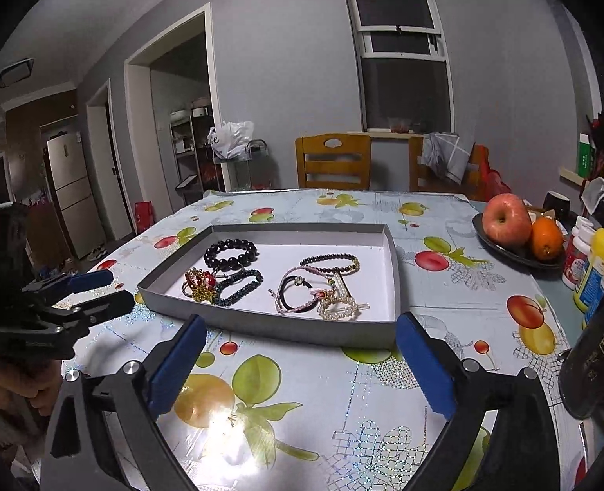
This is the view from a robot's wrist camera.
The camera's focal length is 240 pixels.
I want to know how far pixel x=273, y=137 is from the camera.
135.7 cm.
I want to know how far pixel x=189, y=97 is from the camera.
228.2 cm.
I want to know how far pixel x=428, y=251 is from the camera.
33.0 cm.
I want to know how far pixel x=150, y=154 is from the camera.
200.7 cm.
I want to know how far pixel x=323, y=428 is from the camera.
13.1 cm.
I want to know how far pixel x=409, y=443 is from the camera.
10.9 cm.
